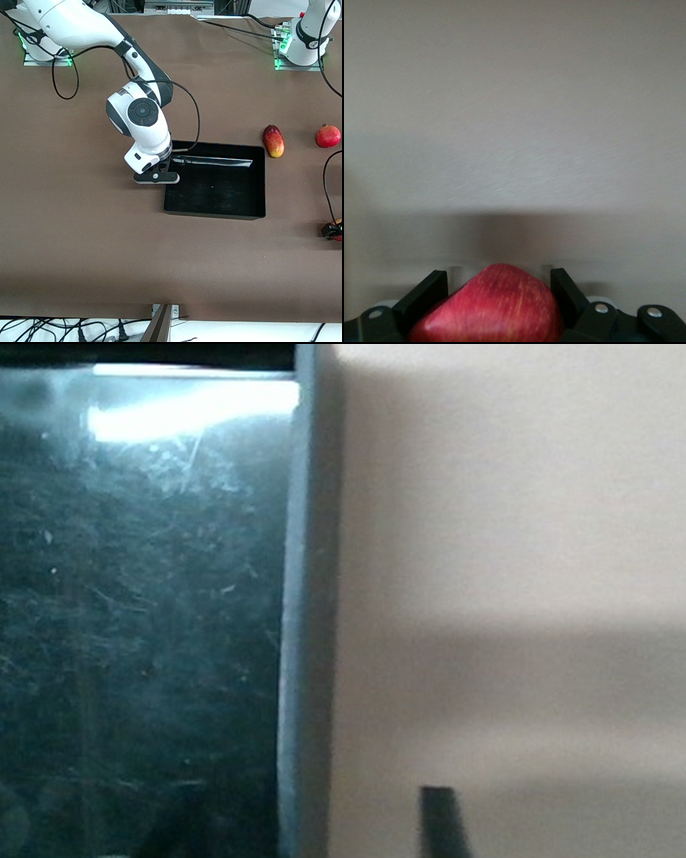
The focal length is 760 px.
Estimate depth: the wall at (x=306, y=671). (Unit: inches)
about 6.7 inches
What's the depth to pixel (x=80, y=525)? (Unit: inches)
about 10.4 inches
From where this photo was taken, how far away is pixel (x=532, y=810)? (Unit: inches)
about 9.9 inches
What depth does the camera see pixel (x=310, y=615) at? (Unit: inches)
about 6.8 inches
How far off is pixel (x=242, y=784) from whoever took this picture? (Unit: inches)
about 10.4 inches
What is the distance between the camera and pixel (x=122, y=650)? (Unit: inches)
about 10.5 inches
